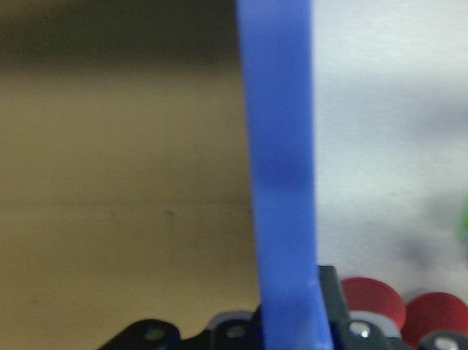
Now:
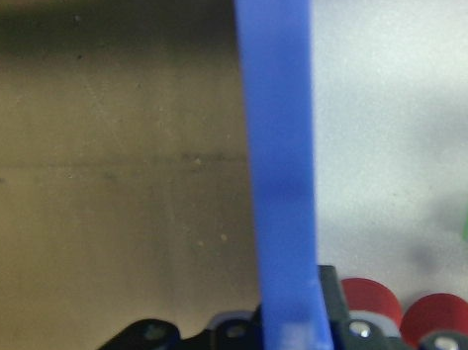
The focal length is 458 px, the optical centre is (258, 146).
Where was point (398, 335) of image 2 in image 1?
on the gripper
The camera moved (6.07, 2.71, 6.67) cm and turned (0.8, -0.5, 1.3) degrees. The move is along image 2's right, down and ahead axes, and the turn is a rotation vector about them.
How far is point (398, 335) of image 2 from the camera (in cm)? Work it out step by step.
Same point in image 1: it moves with the camera, so can't triangulate
Depth ≈ 11.4 cm
